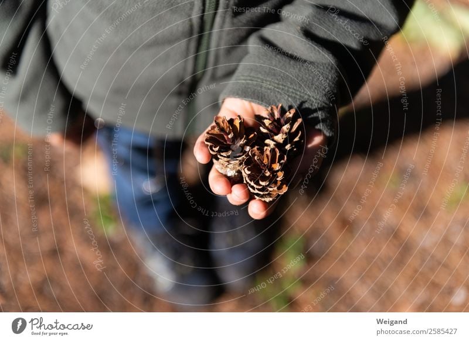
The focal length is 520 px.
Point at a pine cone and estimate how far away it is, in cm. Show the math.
Position in the image: (229, 144)
Edge pixels: (229, 119), (230, 176)
Apparent size = √((230 − 229)² + (176 − 119)²) = 57 px
Physical size ≈ 4.2 cm
Depth = focal length × physical size / apparent size = 520 × 4.2 / 57 = 38.3 cm
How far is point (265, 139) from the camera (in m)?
0.38
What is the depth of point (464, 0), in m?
0.47
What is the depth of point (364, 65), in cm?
44.1
